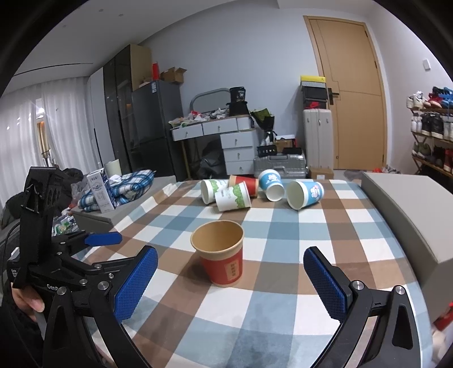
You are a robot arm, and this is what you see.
After rotating the image 360 degrees, is the blue cup near column 302, row 194 on the right or left of the red cup near column 217, row 240?
Answer:
right
Were the wrist camera rolled upside down about its lens axis, would the red cup near column 217, row 240 show up to the right or left of the blue cup near column 302, row 194?
Answer:
right
